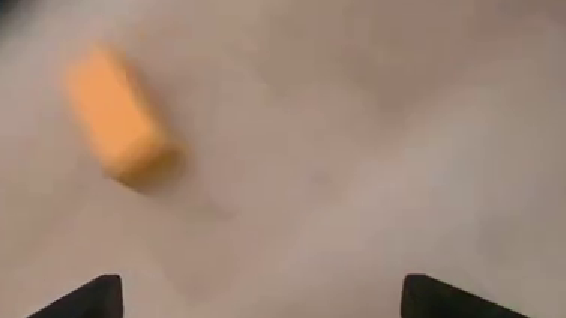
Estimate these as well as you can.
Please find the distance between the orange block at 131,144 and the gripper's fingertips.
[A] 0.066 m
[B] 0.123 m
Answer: B
